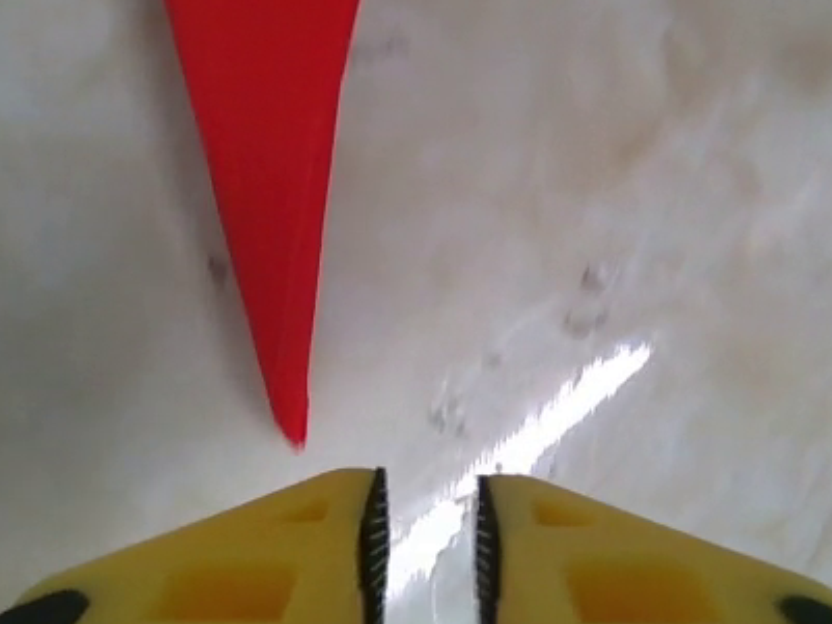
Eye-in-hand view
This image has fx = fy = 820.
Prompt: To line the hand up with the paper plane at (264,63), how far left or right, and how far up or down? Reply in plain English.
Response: 0.034 meters left and 0.027 meters up should do it.

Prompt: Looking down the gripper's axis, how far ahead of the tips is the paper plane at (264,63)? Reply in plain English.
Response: Still 0.091 meters.

